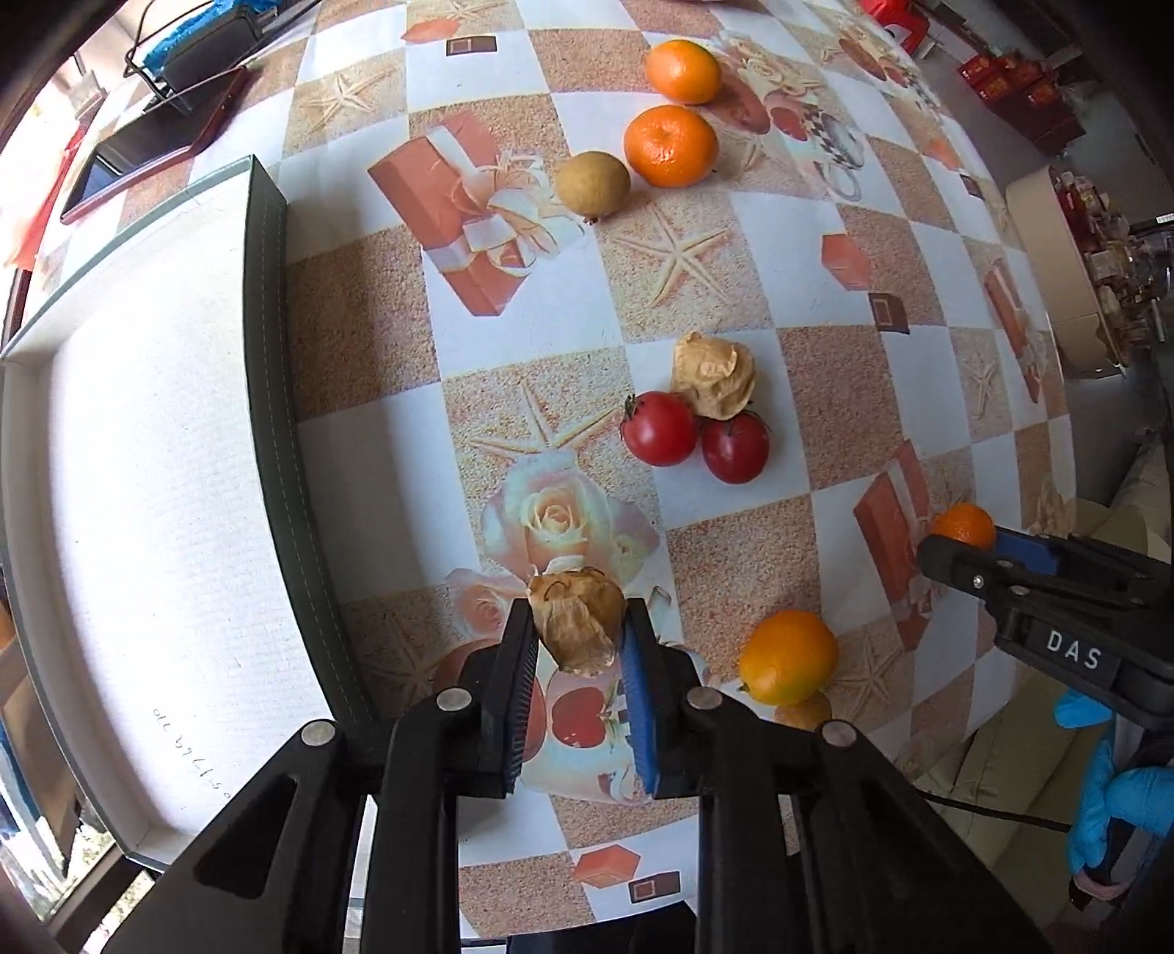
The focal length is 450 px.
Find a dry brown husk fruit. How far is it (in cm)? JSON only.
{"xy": [577, 621], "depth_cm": 10.2}
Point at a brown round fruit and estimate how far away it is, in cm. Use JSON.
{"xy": [591, 186], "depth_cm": 12.5}
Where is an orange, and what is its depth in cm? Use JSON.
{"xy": [789, 657], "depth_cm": 13.8}
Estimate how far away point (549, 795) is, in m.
0.153
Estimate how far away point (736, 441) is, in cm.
13.6
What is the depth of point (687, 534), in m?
0.155
